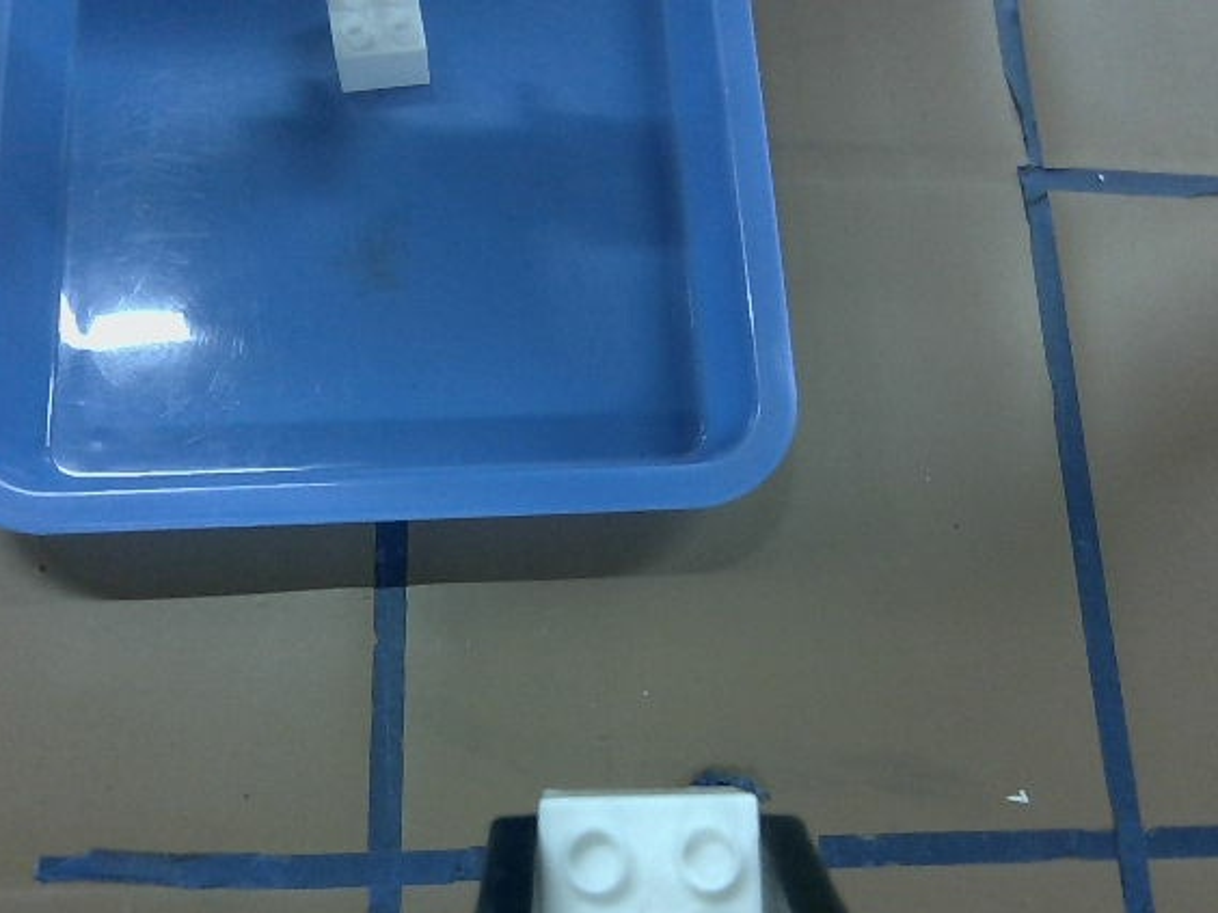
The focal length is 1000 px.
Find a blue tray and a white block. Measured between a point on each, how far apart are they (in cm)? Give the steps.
Blue tray: pixel (249, 296), depth ≈ 34.4 cm
White block: pixel (379, 33), depth ≈ 35.0 cm
Gap across the image ≈ 10.3 cm
Depth gap = 35.0 − 34.4 = 0.6 cm
Straight-line distance = √(gap across the image² + depth gap²) = √(10.3² + 0.6²) = 10.3 cm
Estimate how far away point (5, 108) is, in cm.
32.4
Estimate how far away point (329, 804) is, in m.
0.31
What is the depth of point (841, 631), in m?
0.33
